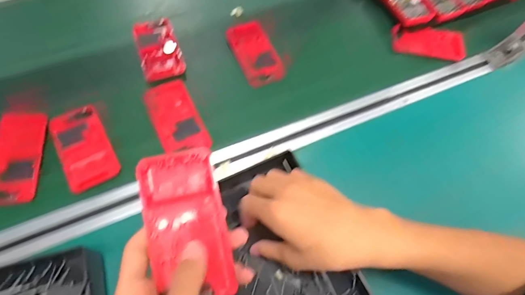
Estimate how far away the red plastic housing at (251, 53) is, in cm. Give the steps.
Endpoints: (239, 24), (270, 83)
Physical size ~ 11.3 cm
Apparent size = sqrt((270 - 239)**2 + (83 - 24)**2) = 67 px
Focal length ~ 310 px
Distance from the camera = focal length * physical size / apparent size = 310 * 11.3 / 67 = 52.3 cm
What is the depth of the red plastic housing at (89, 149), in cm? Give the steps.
Endpoints: (67, 111), (99, 184)
Physical size ~ 10.8 cm
Apparent size = sqrt((99 - 67)**2 + (184 - 111)**2) = 80 px
Distance from the camera = focal length * physical size / apparent size = 310 * 10.8 / 80 = 41.9 cm
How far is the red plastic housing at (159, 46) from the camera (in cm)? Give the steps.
Endpoints: (150, 21), (167, 79)
Physical size ~ 9.8 cm
Apparent size = sqrt((167 - 150)**2 + (79 - 21)**2) = 60 px
Distance from the camera = focal length * physical size / apparent size = 310 * 9.8 / 60 = 50.6 cm
